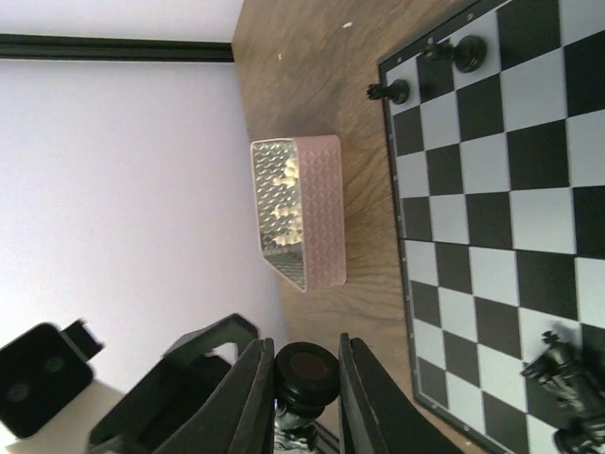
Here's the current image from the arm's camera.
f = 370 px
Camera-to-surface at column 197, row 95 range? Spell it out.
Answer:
seventy-five centimetres
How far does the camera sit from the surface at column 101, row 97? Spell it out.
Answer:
sixty-nine centimetres
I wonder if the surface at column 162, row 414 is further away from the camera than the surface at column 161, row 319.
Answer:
no
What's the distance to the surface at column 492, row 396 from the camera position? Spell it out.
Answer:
twenty-three centimetres
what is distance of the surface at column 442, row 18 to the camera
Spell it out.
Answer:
twenty-two centimetres
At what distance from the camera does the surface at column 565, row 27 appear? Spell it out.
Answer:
sixteen centimetres
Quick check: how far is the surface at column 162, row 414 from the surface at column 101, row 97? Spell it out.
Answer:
sixty-seven centimetres
